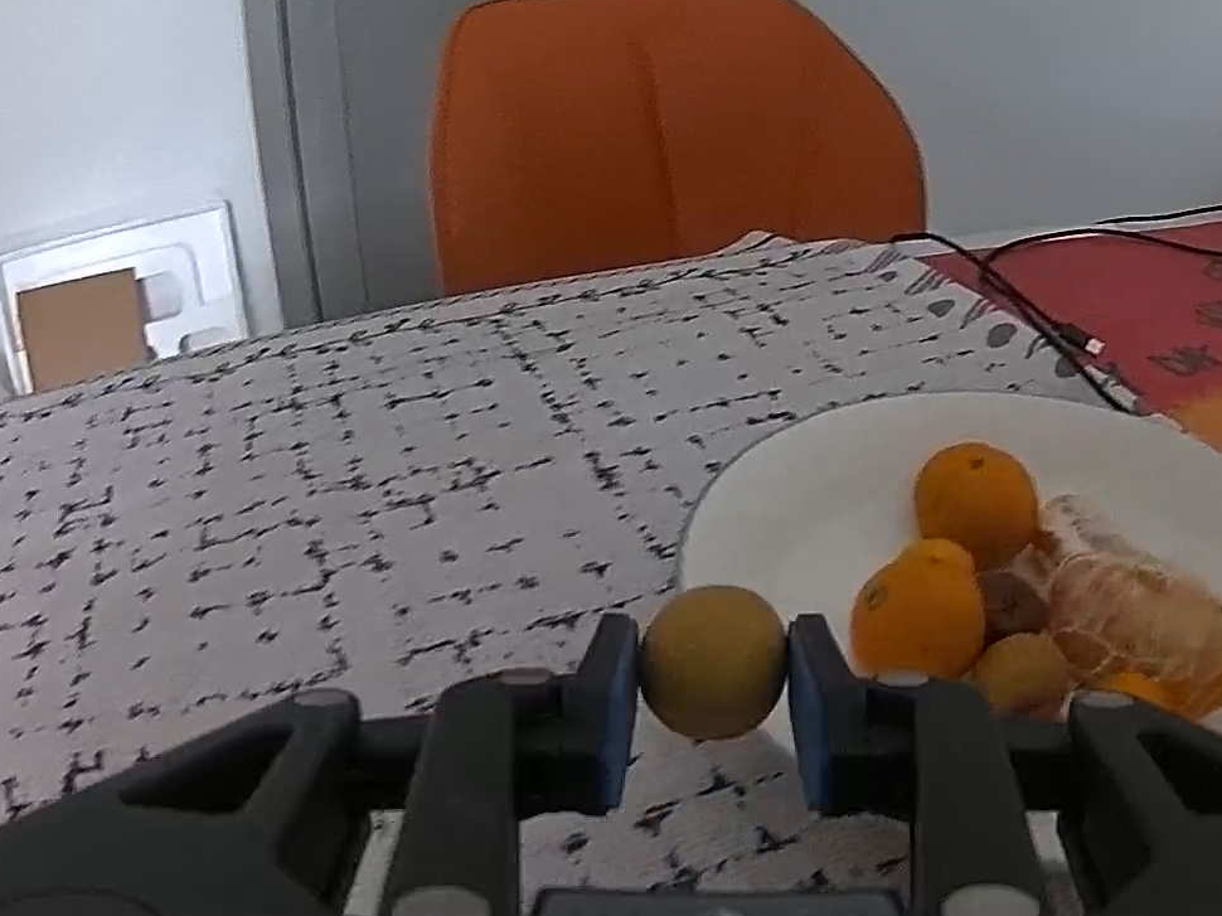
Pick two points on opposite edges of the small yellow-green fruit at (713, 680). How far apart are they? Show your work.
Real span: about 2.3 cm
Edge pixels: (713, 586), (713, 740)
Span in the image = 740 - 586 = 154 px
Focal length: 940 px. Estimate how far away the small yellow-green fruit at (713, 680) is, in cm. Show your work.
Distance = focal length * real span / span in the image = 940 * 2.3 / 154 = 14.0 cm
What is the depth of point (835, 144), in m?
0.847
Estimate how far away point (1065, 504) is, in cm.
30.5
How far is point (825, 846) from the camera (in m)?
0.210
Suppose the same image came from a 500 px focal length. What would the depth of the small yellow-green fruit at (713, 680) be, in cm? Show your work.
Distance = focal length * real span / span in the image = 500 * 2.3 / 154 = 7.5 cm
